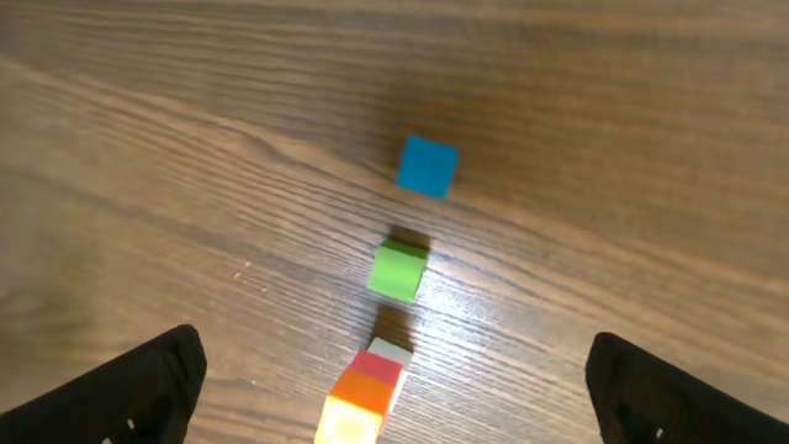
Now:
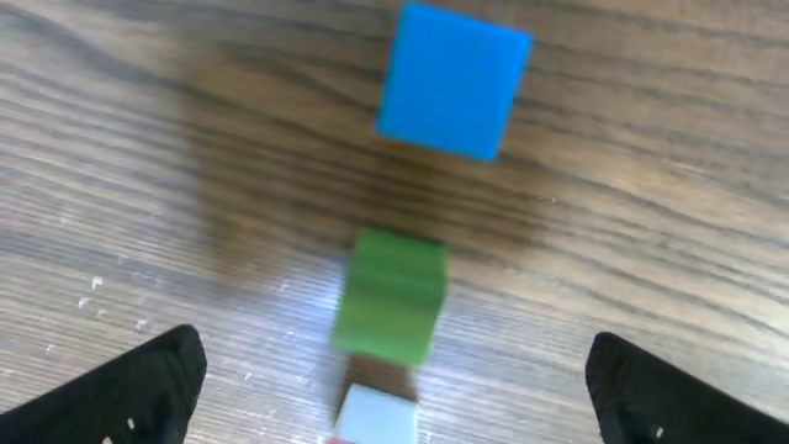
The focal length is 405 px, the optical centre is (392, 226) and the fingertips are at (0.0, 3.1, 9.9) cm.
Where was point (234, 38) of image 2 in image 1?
[338, 147]
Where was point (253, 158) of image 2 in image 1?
[338, 201]
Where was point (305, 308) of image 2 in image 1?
[353, 286]
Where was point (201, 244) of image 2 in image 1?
[306, 246]
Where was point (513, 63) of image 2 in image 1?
[450, 160]
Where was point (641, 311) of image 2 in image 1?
[539, 296]
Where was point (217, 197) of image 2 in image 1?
[317, 220]
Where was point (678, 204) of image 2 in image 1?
[550, 234]
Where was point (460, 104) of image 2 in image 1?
[428, 176]
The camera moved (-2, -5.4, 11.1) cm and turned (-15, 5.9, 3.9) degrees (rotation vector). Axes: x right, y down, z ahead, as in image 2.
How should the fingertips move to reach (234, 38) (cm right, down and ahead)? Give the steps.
Same point in image 1: (338, 147)
Lens distortion: small
Corrected for the turn = (338, 147) rotated by (15, -5.9, -3.9) degrees = (278, 31)
Disparity in x = 278 − 234 = 44 px
Pixels from centre = 278 − 392 = -114 px
Depth = (focal length × move right − pixels from centre × move ahead) / disparity = (405 × (-2) − (-114) × 11.1) / 44 = (-810 − (-1265.4)) / 44 = 455.4 / 44 = 10.3 cm
Right of the camera = (x − centre x) × depth / focal length = (234 − 392) × 10.3 / 405 = -4.0 cm
Down from the camera = (y − centre y) × depth / focal length = (38 − 226) × 10.3 / 405 = -4.8 cm
Offset = (right, down, depth) − fingertips = (-4.0, -4.8, 10.3) − (0.0, 3.1, 9.9) = (-4.0, -7.9, 0.4) cm
If I closed now, would that point be between the fingertips? no
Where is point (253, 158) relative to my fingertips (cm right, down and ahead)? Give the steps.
Same point in image 1: (338, 201)
Lens distortion: small
Corrected for the turn = (338, 201) rotated by (15, -5.9, -3.9) degrees = (285, 94)
Disparity in y = 94 − 158 = -64 px
Pixels from centre = 94 − 226 = -132 px
Depth = (focal length × move down − pixels from centre × move ahead) / disparity = (405 × (-5.4) − (-132) × 11.1) / (-64) = (-2187 − (-1465.2)) / (-64) = -721.8 / (-64) = 11.3 cm
Right of the camera = (x − centre x) × depth / focal length = (253 − 392) × 11.3 / 405 = -3.9 cm
Down from the camera = (y − centre y) × depth / focal length = (158 − 226) × 11.3 / 405 = -1.9 cm
Offset = (right, down, depth) − fingertips = (-3.9, -1.9, 11.3) − (0.0, 3.1, 9.9) = (-3.9, -5.0, 1.4) cm
If I closed now, would that point be between the fingertips? no
